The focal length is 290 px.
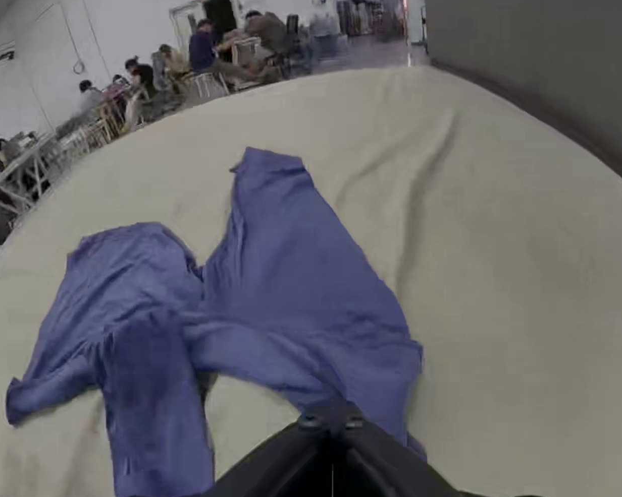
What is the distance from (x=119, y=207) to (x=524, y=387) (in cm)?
72.9

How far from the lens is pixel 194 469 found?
0.16m

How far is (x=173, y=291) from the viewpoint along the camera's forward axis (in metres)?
0.29

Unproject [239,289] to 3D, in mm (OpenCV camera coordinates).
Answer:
(-72, 40, 279)

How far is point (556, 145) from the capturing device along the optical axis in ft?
1.36

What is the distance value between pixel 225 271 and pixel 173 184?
348 millimetres

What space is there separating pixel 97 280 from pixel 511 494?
532 millimetres

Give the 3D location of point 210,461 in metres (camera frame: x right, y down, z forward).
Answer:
(-0.079, 0.158, 0.168)

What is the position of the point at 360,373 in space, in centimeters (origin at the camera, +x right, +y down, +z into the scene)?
(3.5, 9.1, 19.3)

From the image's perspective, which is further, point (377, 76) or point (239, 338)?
point (377, 76)

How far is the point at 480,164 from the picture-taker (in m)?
0.39

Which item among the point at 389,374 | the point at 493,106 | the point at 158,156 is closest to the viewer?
the point at 389,374

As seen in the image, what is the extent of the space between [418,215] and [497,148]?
0.873 ft

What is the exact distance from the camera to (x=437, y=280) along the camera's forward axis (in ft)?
0.84

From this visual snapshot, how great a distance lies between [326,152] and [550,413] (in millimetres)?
488

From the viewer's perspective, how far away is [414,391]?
18.9 centimetres

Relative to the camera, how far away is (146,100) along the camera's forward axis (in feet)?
12.23

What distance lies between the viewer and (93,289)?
33.6cm

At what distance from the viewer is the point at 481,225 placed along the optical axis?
0.30 meters

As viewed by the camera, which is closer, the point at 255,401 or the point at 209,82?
the point at 255,401

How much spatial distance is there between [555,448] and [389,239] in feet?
0.85

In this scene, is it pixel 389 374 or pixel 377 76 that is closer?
pixel 389 374

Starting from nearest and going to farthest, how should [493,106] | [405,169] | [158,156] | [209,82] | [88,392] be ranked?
[88,392], [405,169], [493,106], [158,156], [209,82]
